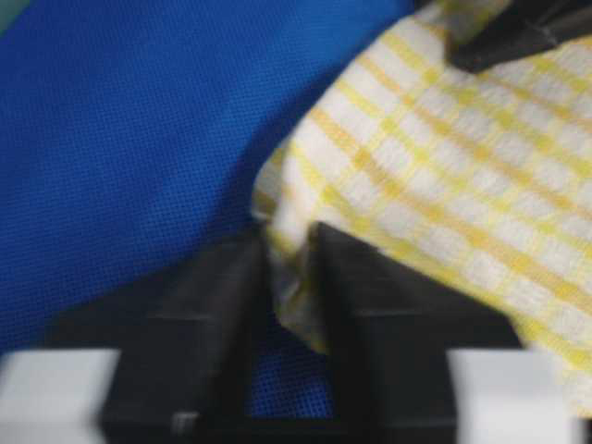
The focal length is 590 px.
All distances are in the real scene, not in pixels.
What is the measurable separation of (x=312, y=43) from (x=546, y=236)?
0.088 m

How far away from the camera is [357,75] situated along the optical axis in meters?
0.176

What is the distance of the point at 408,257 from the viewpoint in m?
0.165

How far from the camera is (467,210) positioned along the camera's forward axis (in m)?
0.169

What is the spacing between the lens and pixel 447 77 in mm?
182

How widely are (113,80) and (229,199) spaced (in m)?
0.052

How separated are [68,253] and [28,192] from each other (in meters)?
0.022

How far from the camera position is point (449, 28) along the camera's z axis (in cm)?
18.3

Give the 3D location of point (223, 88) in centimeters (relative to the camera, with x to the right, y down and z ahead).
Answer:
(-1.8, -3.8, 17.3)

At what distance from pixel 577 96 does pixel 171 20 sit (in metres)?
0.126

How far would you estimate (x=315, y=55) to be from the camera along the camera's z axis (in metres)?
0.177

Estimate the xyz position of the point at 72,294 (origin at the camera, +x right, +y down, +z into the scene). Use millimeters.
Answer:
(-57, 21, 159)

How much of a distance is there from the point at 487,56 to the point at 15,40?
143mm

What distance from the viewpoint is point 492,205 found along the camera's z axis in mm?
169

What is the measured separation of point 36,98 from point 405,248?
11.6cm

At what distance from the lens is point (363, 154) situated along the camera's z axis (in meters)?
0.173

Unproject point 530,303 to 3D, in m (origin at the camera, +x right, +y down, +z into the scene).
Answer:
(0.067, 0.023, 0.160)

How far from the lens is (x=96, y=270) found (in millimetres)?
157
